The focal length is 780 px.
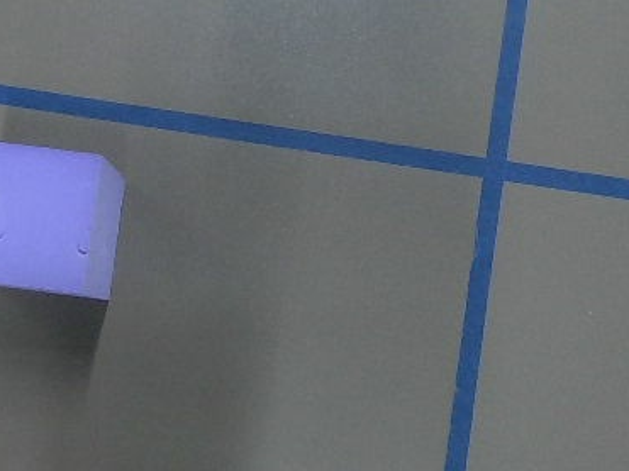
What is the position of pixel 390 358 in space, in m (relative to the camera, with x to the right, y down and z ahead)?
(0.036, 0.059, 0.385)

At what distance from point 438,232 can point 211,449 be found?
153 millimetres

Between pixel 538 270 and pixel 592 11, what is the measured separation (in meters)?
0.136

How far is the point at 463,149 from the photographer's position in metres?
0.400

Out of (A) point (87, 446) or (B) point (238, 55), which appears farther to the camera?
(B) point (238, 55)

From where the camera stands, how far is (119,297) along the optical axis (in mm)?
378

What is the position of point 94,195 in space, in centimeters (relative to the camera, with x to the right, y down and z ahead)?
(-9.3, -1.7, 32.2)

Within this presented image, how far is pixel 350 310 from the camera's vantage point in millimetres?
386

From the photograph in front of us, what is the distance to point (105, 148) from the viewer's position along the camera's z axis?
0.386 meters

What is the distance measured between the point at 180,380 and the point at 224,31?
0.178 metres

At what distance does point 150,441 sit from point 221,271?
89mm

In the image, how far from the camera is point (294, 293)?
1.263 ft

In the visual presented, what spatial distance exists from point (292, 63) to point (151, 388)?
177 millimetres

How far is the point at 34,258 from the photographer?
0.318m

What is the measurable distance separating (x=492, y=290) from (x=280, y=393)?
0.376 ft

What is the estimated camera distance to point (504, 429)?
0.386 metres

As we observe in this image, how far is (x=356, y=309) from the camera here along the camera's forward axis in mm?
387

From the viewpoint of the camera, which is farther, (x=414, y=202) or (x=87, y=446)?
(x=414, y=202)

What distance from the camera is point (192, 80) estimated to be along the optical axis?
0.393 m

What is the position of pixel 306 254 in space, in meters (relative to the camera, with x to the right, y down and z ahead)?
(-0.004, 0.010, 0.388)
